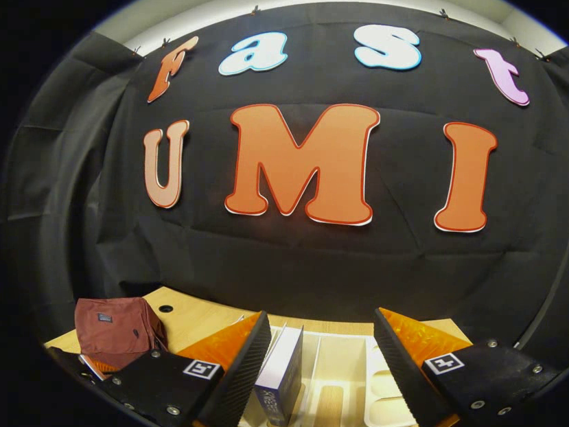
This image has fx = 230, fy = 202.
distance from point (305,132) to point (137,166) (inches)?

25.5

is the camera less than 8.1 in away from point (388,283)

no

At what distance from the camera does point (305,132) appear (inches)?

17.7

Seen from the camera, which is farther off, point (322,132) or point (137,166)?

point (137,166)

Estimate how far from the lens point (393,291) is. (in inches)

18.9

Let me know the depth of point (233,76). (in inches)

20.7

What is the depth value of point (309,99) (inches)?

17.6

